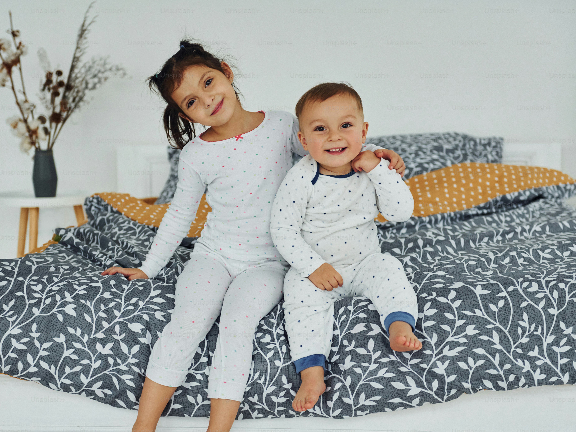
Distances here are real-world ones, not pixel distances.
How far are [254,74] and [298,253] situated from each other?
63.2 inches

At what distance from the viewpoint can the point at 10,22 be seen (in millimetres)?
2298

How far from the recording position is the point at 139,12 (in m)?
2.30

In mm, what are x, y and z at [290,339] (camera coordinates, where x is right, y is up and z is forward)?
(5, -243, 889)

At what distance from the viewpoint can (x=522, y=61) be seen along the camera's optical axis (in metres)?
2.30

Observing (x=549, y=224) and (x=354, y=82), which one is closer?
(x=549, y=224)

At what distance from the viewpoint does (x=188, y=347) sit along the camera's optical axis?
2.86ft

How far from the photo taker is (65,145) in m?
2.39

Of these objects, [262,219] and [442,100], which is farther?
[442,100]

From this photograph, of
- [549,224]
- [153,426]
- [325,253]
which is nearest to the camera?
[153,426]

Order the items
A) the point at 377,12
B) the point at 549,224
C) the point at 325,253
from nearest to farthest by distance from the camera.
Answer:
1. the point at 325,253
2. the point at 549,224
3. the point at 377,12

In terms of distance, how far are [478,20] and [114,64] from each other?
1.86 metres

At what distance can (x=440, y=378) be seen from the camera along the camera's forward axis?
864 mm

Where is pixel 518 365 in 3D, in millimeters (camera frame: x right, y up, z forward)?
(435, -283, 865)

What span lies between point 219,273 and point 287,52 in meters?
1.63

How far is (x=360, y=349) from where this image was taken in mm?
886

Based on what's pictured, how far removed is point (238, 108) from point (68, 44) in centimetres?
168

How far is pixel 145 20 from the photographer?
2302 millimetres

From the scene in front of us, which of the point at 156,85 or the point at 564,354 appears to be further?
the point at 156,85

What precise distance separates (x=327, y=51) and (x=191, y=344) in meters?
1.85

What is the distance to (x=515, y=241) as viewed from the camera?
1.33 m

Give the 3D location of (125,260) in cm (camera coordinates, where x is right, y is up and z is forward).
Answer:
(-44, -12, 121)

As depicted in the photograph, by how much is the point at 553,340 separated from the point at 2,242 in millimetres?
2610
